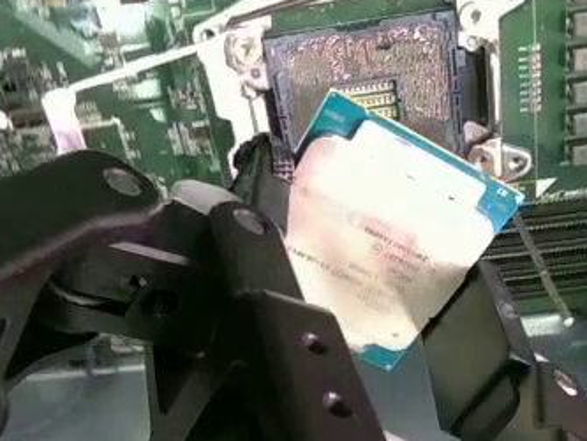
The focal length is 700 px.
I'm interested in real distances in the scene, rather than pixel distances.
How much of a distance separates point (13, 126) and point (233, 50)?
8.1 cm

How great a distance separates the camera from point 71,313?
0.10m

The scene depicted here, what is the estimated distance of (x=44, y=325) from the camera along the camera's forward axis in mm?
104

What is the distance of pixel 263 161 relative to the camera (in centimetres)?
14.1

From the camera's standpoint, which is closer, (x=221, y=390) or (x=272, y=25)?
(x=221, y=390)

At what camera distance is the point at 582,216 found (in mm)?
241

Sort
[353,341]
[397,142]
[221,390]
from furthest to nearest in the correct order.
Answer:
[353,341] → [397,142] → [221,390]

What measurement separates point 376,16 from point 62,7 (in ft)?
0.32

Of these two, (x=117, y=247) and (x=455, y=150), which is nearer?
(x=117, y=247)

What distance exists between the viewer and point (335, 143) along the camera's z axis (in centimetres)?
14.1

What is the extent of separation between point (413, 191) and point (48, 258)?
7.9cm

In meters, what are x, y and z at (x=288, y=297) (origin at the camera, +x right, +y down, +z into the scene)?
(-0.001, 0.011, 0.097)

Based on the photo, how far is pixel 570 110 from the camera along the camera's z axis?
0.23 meters

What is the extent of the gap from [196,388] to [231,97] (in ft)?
0.46

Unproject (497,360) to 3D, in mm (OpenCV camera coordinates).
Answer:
(39, 27, 130)

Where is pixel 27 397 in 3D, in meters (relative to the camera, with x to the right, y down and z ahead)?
(-0.108, 0.072, 0.282)

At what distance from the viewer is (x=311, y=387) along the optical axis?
79mm

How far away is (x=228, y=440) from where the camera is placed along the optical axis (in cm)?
7.8

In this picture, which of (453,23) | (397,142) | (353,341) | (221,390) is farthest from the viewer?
(453,23)

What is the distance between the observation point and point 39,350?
0.331 ft
